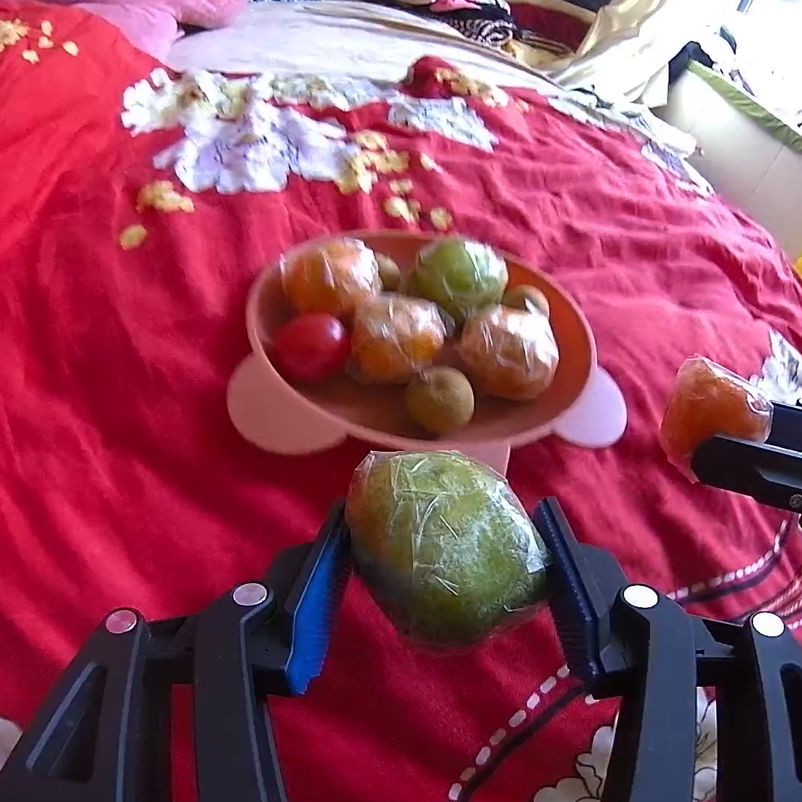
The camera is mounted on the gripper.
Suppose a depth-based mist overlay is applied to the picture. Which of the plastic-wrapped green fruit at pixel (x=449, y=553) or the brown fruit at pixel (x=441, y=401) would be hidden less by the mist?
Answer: the plastic-wrapped green fruit
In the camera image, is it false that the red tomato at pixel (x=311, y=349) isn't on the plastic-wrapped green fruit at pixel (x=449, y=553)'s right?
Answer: no
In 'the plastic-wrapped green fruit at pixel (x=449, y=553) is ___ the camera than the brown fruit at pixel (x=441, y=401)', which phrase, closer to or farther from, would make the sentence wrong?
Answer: farther from
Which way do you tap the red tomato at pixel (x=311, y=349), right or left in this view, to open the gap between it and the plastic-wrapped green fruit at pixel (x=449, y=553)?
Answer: left
